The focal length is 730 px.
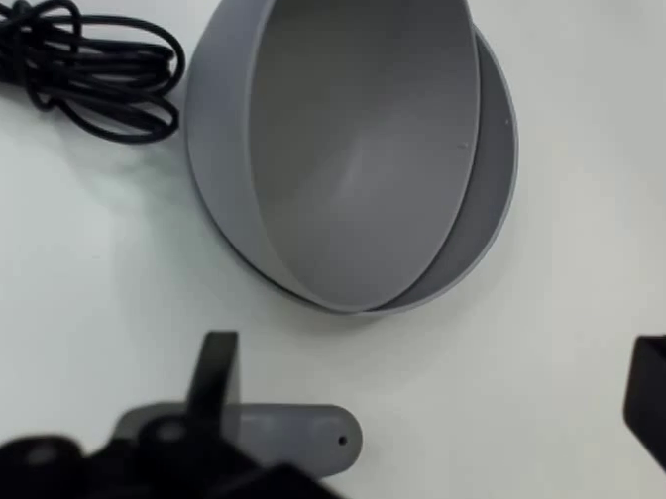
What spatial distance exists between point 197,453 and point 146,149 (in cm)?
28.8

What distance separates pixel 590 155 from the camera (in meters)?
0.471

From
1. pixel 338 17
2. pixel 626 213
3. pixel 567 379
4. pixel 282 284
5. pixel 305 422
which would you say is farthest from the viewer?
pixel 626 213

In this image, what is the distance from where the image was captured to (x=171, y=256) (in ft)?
1.218

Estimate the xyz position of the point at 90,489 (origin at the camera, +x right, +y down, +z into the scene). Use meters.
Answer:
(-0.036, 0.036, 0.106)

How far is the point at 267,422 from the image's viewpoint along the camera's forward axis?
1.114 ft

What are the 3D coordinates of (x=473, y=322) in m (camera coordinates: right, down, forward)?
(0.082, 0.043, 0.429)

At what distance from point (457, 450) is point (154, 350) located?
18.2cm

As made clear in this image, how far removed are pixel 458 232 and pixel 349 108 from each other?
0.294 feet

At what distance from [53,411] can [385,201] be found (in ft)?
0.654

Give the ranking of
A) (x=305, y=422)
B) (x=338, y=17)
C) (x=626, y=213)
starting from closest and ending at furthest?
(x=305, y=422) < (x=338, y=17) < (x=626, y=213)

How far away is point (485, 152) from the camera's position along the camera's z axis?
0.381 m

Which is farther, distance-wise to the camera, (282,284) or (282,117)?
(282,117)

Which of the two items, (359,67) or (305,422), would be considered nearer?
(305,422)

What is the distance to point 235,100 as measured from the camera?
0.263 m

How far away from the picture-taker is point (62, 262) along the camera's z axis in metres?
0.352

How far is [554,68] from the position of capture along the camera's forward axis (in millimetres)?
468

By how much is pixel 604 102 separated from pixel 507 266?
0.131 metres

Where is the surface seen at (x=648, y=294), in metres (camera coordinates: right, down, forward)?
(0.202, 0.029, 0.475)

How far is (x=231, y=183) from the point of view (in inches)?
10.90

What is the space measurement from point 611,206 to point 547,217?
4.9 cm

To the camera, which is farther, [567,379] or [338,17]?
[567,379]

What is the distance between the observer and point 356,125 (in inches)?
15.71
